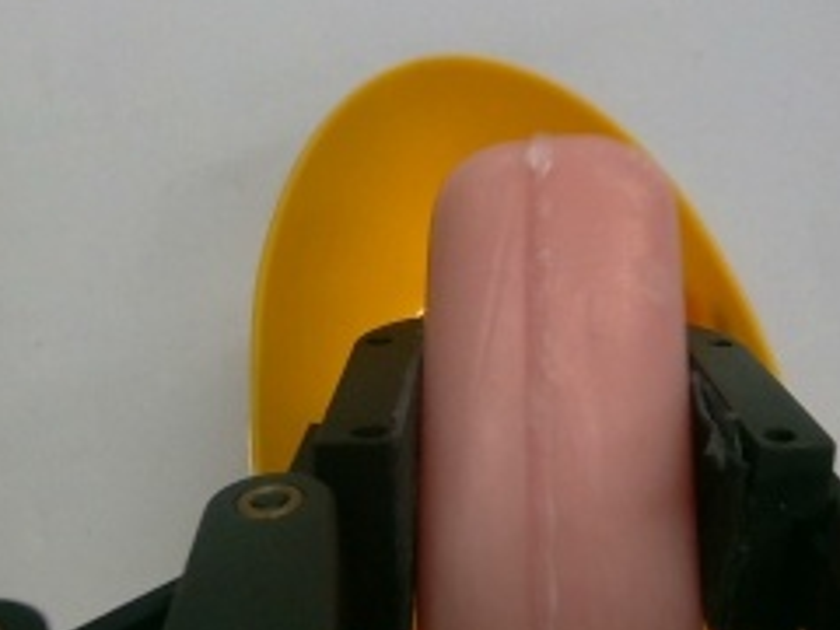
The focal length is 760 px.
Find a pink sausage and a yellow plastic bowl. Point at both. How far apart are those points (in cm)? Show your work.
Pink sausage: at (558, 572), depth ~ 6.9 cm
Yellow plastic bowl: at (446, 106), depth ~ 12.3 cm
Offset across the image ~ 6.5 cm
Depth offset = 12.3 - 6.9 = 5.4 cm
Total distance = sqrt(offset across the image**2 + depth offset**2) = sqrt(6.5**2 + 5.4**2) = 8.5 cm
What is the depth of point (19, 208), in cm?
16.8
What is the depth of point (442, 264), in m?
0.081
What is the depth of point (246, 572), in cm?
6.5
